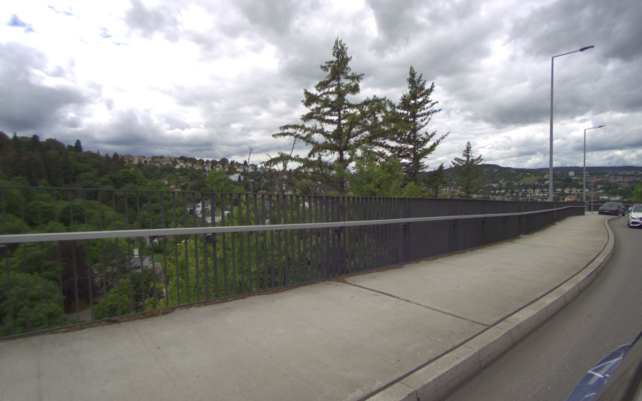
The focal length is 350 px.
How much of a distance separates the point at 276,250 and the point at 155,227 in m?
3.84

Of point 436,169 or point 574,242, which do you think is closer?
point 574,242

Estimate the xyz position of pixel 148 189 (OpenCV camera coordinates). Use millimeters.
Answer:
(-1875, -118, 3765)

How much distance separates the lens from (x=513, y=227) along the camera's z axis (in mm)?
11867

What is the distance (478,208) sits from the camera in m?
9.46

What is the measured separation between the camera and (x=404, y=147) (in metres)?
22.5

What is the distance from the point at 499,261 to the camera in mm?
7340

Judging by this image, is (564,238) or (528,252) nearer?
(528,252)

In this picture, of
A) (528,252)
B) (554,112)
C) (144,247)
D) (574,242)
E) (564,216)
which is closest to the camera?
(144,247)

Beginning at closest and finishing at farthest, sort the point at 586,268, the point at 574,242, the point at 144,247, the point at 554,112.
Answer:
the point at 144,247 < the point at 586,268 < the point at 574,242 < the point at 554,112

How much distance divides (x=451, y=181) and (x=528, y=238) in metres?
15.0

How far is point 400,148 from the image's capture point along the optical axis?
22.4m

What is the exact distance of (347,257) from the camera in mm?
10076

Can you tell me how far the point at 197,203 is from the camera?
13.1 ft

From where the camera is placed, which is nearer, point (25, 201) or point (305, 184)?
point (25, 201)

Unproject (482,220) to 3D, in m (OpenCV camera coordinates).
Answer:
(4.55, 0.53, 9.70)

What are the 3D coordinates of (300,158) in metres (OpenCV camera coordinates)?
(-1.00, -2.00, 17.13)

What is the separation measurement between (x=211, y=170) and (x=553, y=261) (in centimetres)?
1187

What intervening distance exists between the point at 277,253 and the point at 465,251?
4.56 metres

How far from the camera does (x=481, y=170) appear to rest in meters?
25.6

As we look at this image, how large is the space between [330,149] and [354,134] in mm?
1424

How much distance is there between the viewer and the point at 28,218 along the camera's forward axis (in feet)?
9.89

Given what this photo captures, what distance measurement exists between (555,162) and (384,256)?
61.9 feet
